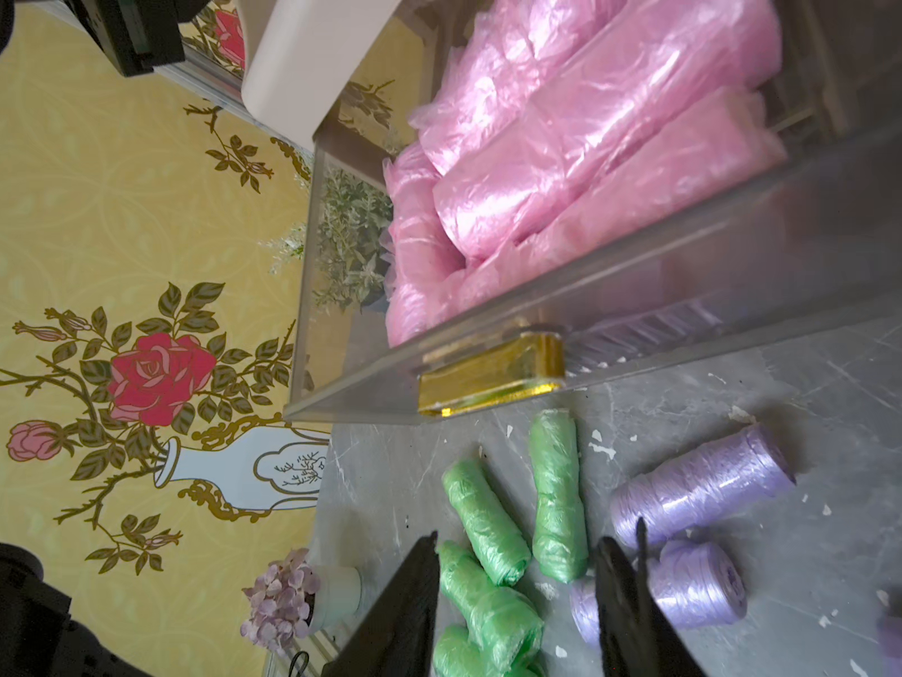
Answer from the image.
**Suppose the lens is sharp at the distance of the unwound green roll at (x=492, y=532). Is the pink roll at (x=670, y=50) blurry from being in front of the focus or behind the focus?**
in front of the focus

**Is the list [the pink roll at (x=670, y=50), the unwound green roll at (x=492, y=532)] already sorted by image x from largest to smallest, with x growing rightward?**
yes

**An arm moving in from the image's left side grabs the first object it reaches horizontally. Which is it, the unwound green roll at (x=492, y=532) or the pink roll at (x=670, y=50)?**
the unwound green roll

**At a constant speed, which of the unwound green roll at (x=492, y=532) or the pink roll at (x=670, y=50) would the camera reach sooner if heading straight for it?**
the pink roll

